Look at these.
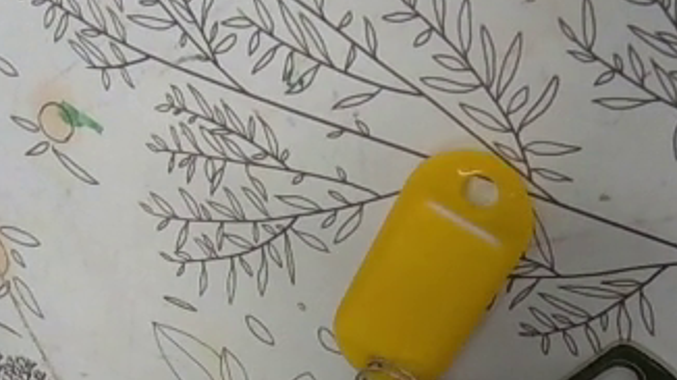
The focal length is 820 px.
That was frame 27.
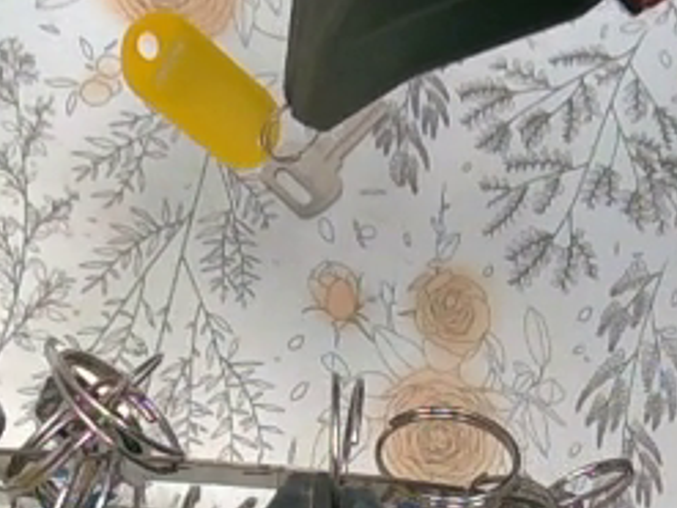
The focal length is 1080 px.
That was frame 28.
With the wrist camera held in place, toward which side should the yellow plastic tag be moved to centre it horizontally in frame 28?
Right
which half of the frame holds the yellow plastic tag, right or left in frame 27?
Right
